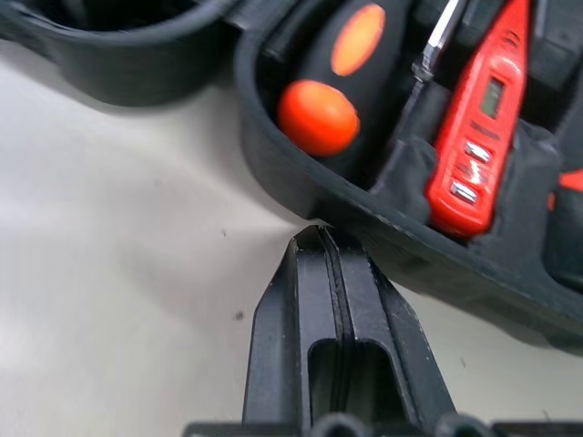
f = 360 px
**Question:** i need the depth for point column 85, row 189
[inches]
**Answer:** around 3.7 inches

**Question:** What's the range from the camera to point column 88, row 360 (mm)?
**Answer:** around 82 millimetres

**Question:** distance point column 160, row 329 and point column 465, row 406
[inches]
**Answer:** around 3.2 inches

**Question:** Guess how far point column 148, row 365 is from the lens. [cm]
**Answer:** around 8.4 centimetres

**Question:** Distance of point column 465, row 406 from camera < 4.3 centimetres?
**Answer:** no

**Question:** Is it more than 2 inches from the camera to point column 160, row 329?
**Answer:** yes

